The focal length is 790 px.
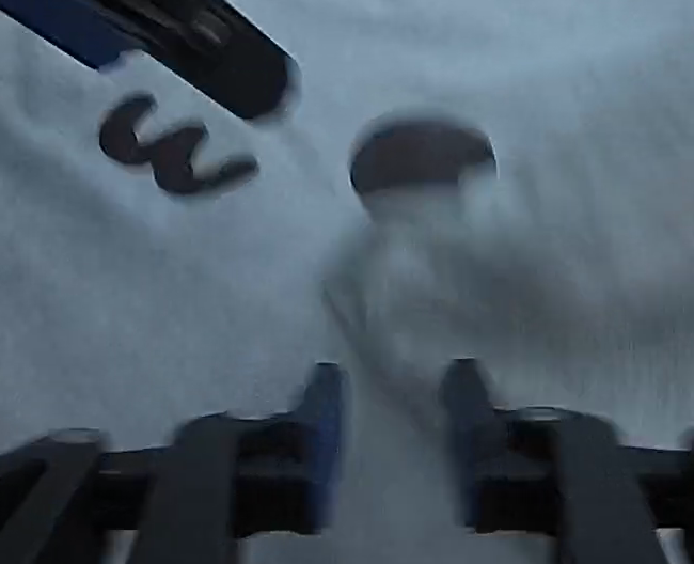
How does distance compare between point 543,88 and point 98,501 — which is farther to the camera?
point 543,88

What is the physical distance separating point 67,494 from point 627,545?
0.056m

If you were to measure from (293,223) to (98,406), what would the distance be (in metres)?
0.075

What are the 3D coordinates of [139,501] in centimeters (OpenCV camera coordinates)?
(-2.3, 2.4, 8.4)

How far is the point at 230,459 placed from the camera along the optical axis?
8.9cm

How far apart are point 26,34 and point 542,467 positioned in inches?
9.41

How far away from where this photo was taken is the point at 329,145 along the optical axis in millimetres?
240

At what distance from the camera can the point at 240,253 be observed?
0.694 ft

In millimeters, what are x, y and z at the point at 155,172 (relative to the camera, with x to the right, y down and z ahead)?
(-56, -31, 225)

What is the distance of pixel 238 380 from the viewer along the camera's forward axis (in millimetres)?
188

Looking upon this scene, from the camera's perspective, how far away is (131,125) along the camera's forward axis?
0.774ft

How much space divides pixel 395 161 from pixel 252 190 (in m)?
0.044

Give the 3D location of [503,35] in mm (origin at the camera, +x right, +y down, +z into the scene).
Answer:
(58, -91, 284)

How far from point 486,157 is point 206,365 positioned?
10.8 centimetres

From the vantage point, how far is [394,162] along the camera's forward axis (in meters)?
0.236

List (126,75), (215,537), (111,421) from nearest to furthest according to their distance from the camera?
(215,537), (111,421), (126,75)

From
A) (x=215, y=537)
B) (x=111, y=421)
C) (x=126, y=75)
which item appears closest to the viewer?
(x=215, y=537)

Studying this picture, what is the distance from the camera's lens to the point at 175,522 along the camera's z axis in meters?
0.074

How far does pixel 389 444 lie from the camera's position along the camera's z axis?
17.5 centimetres

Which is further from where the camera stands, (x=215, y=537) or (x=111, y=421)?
(x=111, y=421)

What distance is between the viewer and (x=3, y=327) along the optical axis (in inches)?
7.40

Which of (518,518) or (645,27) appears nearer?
(518,518)

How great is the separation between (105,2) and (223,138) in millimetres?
107
